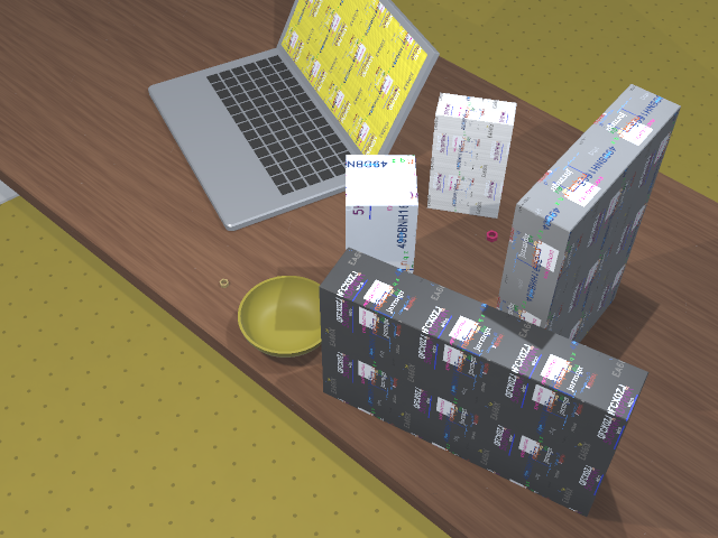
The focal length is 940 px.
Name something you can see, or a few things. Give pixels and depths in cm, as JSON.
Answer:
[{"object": "box", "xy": [586, 218], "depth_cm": 79.3}, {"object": "bowl", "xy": [282, 316], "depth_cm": 107.5}, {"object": "laptop", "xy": [297, 108], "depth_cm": 129.5}]

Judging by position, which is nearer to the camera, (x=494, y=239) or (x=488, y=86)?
(x=494, y=239)

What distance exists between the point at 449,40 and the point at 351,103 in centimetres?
138.5

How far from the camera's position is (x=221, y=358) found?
6.142ft

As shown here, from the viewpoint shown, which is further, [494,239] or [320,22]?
[320,22]

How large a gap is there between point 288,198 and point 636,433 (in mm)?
501

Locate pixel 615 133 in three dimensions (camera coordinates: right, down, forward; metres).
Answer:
(0.232, -0.122, 0.849)

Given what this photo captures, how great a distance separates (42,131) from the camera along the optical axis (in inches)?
50.37

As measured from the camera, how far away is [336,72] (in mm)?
1267

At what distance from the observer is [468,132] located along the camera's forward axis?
42.67 inches

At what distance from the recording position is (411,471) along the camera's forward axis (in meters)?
0.955

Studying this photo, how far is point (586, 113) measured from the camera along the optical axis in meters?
2.354

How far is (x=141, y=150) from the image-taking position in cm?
125.7

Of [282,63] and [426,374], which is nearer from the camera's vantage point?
[426,374]

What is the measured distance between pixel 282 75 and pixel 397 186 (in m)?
0.463

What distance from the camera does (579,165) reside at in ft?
2.699

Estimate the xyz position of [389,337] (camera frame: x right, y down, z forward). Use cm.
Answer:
(2.9, 6.4, 87.5)

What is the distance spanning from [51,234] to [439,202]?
3.913 ft
